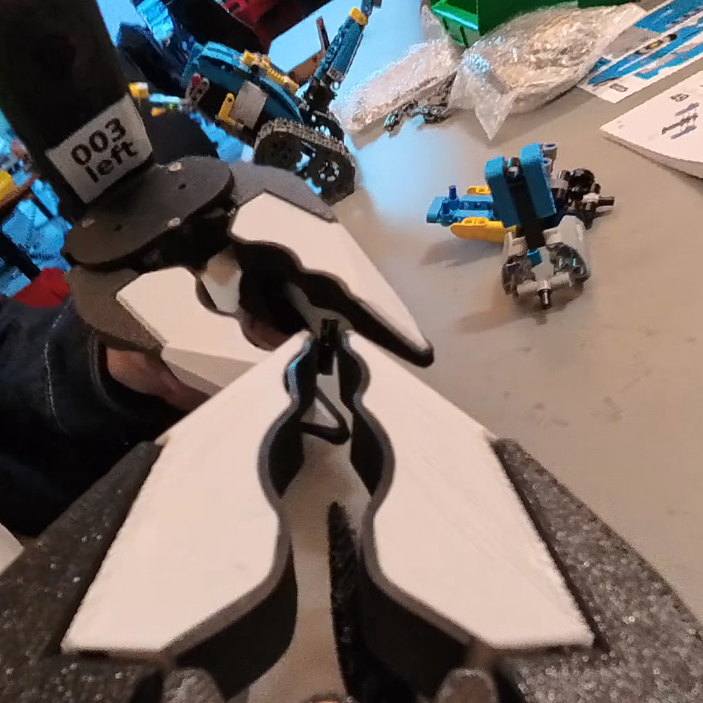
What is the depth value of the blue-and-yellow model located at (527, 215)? 26.4 cm
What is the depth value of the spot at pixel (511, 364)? 26.0 cm
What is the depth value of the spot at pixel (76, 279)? 20.5 cm
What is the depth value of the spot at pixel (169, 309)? 18.1 cm
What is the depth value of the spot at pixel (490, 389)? 25.6 cm
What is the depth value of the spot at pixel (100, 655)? 5.9 cm
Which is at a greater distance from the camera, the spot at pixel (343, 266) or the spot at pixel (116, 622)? The spot at pixel (343, 266)
